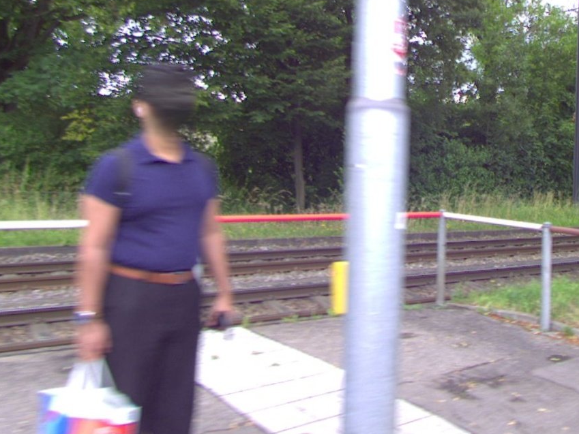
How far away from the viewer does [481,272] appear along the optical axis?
33.8ft

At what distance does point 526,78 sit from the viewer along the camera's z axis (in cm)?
2279

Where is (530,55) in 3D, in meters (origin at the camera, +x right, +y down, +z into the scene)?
(8.74, -5.61, 23.36)

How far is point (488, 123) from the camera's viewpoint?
2373cm

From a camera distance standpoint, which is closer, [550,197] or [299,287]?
[299,287]

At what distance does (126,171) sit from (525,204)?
723 inches

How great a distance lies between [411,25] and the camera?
2.51m

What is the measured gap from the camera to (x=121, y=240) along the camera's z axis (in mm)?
2642

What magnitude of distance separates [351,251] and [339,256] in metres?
1.88

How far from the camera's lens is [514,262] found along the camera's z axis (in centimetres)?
1176

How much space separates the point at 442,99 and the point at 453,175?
7.96 feet

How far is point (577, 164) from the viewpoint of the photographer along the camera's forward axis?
70.1 feet

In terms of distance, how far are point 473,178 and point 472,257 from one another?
10.3m

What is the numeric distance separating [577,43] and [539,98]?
4.51 metres

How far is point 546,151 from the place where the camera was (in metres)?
23.5

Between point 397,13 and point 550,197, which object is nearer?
point 397,13

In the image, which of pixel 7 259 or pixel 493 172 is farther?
pixel 493 172

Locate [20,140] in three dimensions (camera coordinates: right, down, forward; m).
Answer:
(-6.61, -1.88, 17.89)

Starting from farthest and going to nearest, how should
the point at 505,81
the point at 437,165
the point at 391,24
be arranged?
the point at 505,81 → the point at 437,165 → the point at 391,24

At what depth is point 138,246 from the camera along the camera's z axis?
2.60 m

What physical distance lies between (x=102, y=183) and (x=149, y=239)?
0.86 ft

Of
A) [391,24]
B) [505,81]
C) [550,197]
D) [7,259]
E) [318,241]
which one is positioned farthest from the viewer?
[505,81]

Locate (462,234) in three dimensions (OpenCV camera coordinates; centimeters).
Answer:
(416, 42, 1586)
